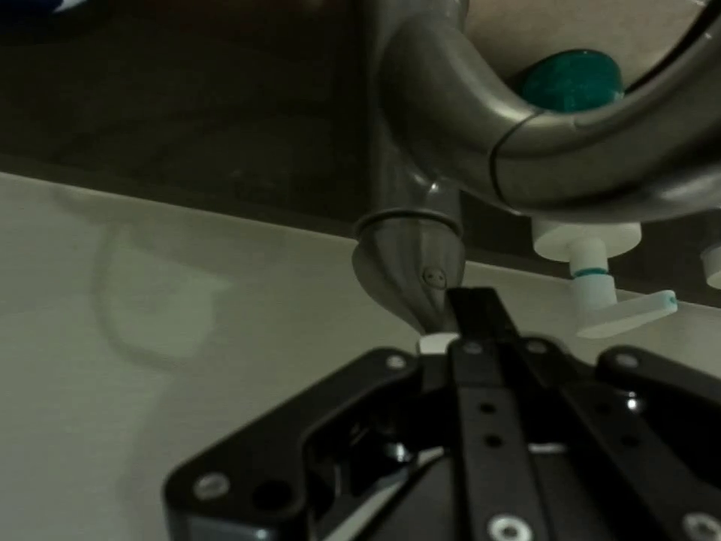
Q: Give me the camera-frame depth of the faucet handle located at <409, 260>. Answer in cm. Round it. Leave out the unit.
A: 22
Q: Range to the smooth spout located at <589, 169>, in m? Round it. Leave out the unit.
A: 0.13
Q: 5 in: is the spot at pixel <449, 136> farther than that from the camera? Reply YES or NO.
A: YES
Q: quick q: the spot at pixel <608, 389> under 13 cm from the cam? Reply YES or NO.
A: YES
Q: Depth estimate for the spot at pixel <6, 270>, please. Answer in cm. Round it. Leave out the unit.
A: 28
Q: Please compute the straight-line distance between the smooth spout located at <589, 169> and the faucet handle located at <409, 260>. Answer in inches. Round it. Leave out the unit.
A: 4
